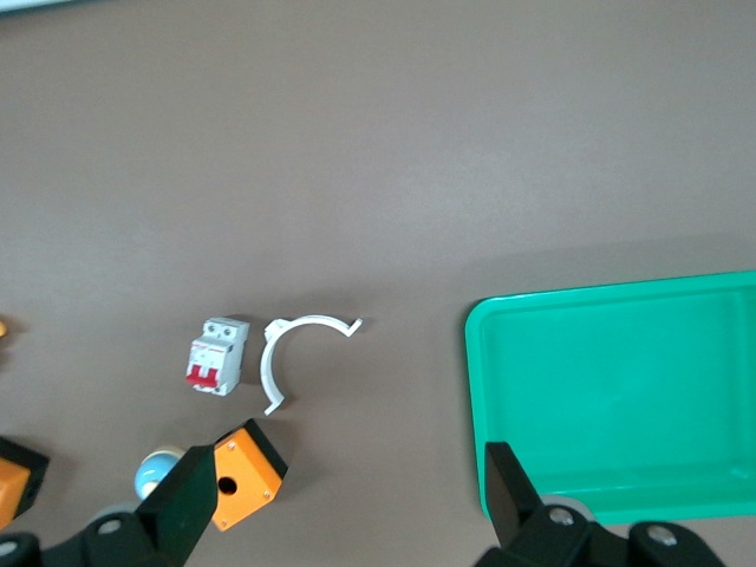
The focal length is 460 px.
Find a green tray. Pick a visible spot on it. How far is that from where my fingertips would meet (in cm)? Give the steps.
Where the fingertips would meet: pixel (350, 451), depth ~ 16.4 cm
Green tray: pixel (618, 389), depth ~ 51.2 cm
Forward = object depth - fingertip depth = 51.2 - 16.4 = 34.8 cm
Right of the fingertips ~ 27.9 cm
Down from the fingertips ~ 5.8 cm
Straight-line distance = sqrt(forward**2 + right**2 + down**2) = sqrt(34.8**2 + 27.9**2 + 5.8**2) = 45.0 cm
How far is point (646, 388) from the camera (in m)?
0.511
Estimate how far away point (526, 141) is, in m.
0.492
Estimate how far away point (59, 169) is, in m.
0.524
